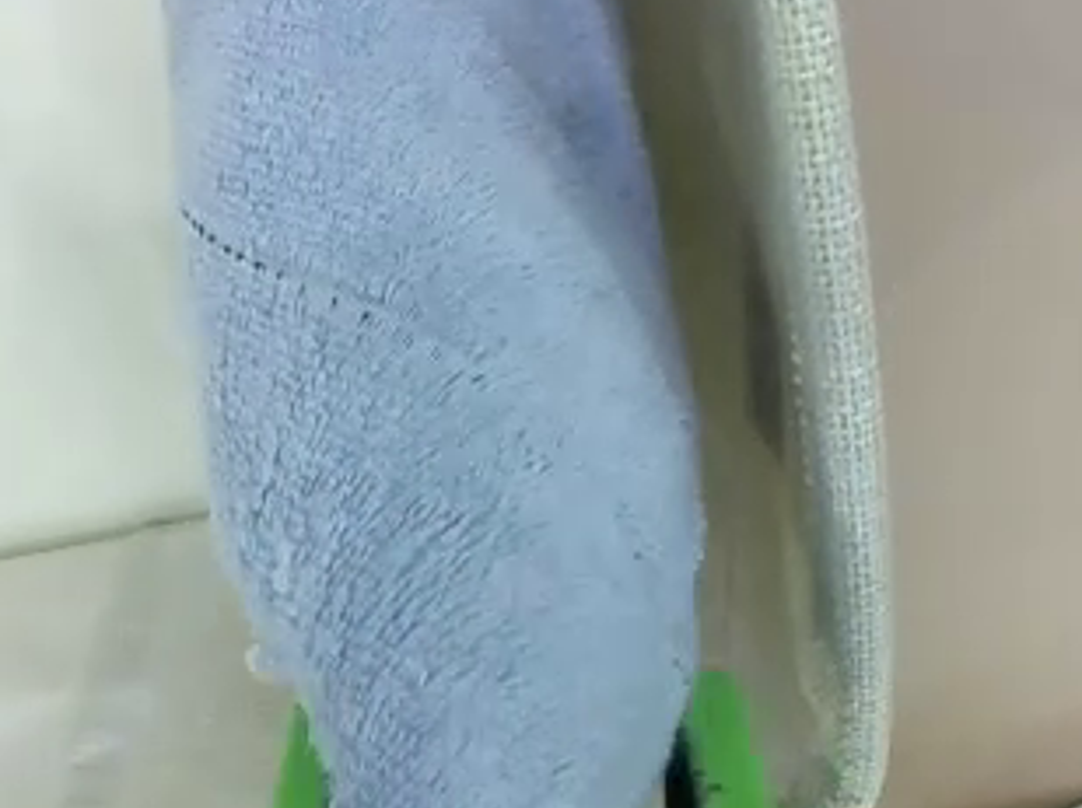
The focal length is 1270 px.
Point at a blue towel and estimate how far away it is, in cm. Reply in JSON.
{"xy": [449, 424], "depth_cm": 12.6}
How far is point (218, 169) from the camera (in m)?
0.141
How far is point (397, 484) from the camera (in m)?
0.126
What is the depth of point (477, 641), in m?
0.120
